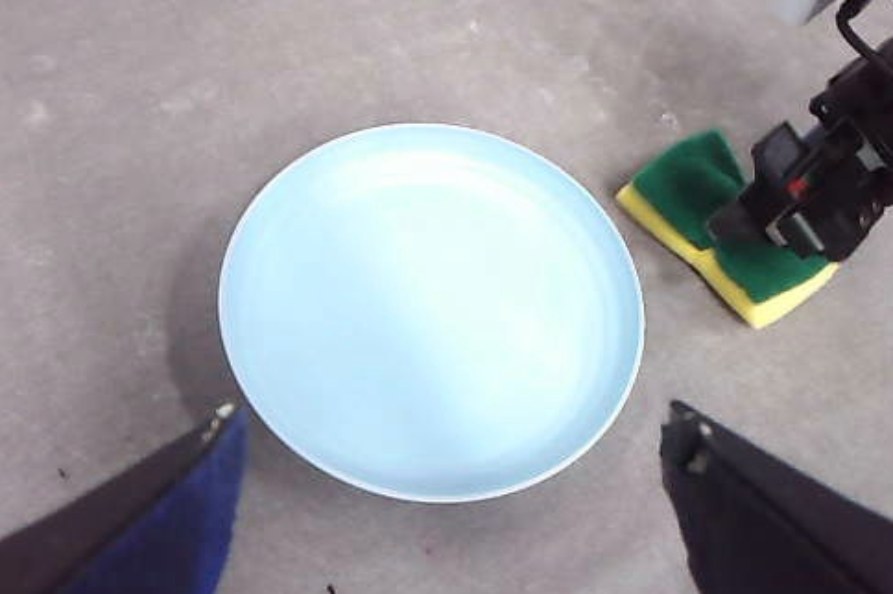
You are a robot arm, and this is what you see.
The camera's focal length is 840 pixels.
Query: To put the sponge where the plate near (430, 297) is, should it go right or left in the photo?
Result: left
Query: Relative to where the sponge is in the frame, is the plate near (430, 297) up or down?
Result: down
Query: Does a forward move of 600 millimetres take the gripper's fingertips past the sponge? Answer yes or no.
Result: Yes.
